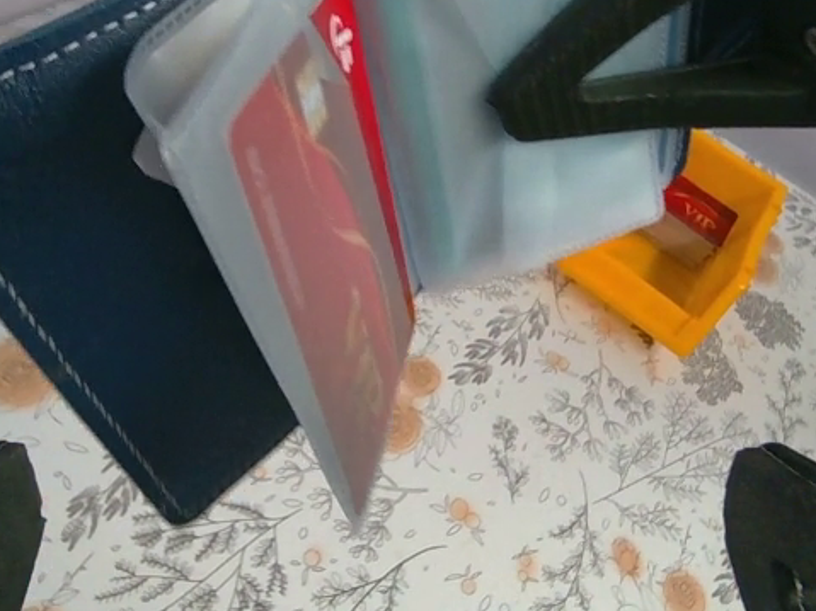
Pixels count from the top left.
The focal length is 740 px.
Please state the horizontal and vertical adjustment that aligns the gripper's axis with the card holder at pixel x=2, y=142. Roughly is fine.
left 5 centimetres / up 4 centimetres

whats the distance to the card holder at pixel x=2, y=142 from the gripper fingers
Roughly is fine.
7 centimetres

